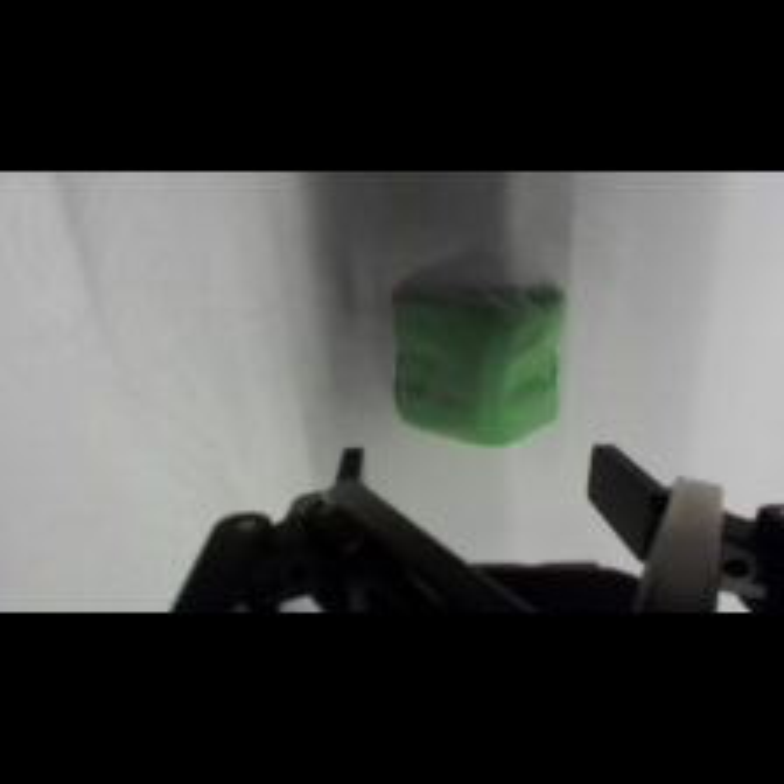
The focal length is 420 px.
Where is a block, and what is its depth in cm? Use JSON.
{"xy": [477, 362], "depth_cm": 21.3}
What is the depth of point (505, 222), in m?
0.231
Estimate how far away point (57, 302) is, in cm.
23.2
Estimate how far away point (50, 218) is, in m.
0.219
